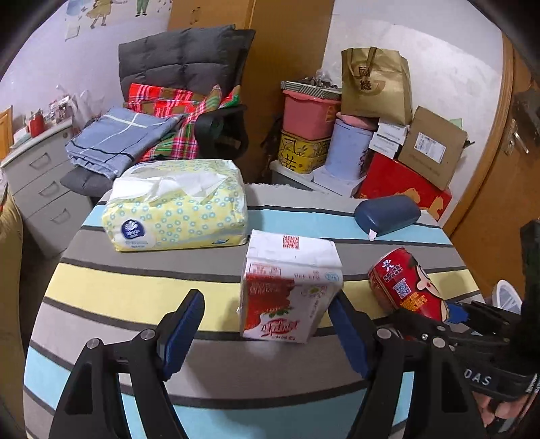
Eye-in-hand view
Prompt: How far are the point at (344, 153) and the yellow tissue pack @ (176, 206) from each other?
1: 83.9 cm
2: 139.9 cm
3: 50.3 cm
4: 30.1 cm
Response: 1: 83.9 cm

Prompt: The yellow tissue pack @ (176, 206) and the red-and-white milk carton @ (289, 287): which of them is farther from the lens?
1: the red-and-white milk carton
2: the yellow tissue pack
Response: 2: the yellow tissue pack

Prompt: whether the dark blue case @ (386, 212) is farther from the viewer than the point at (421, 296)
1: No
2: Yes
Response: 2: Yes

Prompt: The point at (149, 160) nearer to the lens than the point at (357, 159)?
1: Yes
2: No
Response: 1: Yes

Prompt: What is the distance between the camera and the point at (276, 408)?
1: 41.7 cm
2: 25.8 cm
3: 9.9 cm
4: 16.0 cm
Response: 3: 9.9 cm

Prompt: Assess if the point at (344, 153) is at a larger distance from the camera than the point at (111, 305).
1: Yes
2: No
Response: 1: Yes

